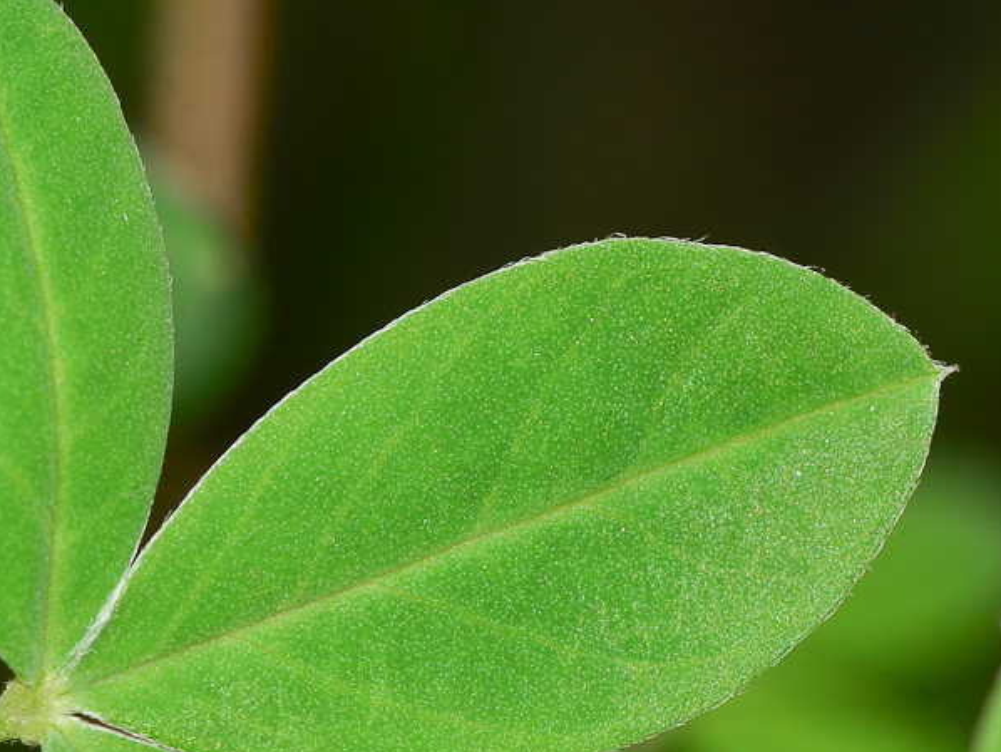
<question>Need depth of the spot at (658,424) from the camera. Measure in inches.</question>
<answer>2.7in.</answer>
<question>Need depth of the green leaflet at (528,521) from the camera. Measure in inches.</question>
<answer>2.7in.</answer>
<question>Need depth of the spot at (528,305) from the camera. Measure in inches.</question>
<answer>2.7in.</answer>
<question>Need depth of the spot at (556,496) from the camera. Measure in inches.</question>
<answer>2.7in.</answer>
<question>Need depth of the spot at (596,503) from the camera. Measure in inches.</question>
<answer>2.7in.</answer>
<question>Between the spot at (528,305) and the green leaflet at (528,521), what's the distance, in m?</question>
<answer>0.005m.</answer>
